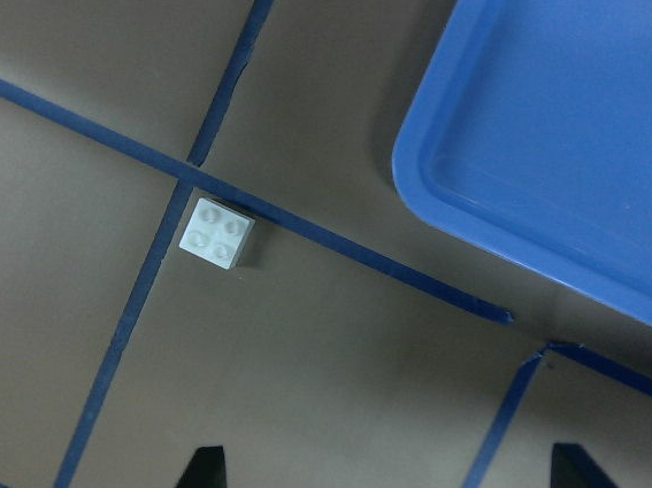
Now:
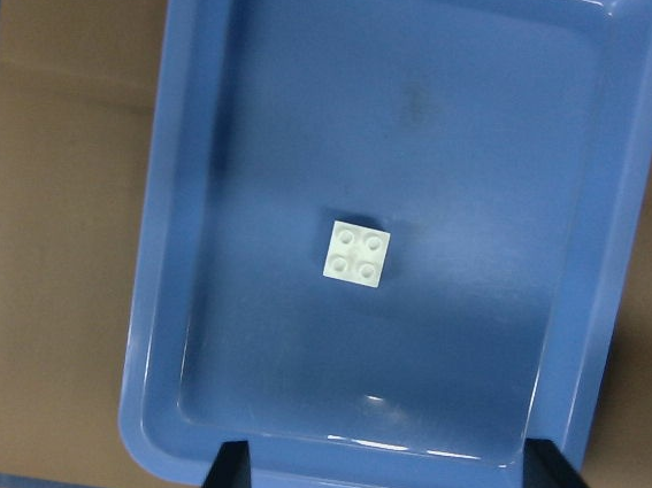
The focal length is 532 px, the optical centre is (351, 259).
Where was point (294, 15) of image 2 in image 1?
out of view
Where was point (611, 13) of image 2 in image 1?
out of view
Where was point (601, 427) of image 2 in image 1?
out of view
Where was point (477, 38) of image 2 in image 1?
out of view
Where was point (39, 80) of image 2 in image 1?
out of view
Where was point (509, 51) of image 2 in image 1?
out of view
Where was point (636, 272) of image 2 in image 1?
out of view
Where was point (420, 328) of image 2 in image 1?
out of view
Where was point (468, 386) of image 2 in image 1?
out of view
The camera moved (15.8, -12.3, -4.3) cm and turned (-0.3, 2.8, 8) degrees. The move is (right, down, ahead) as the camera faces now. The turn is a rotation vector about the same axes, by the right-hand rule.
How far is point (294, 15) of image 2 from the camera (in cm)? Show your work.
In image 1: out of view, so can't triangulate
Depth ~ 33.1 cm
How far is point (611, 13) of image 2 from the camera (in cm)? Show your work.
In image 1: out of view, so can't triangulate
Depth ~ 32.6 cm
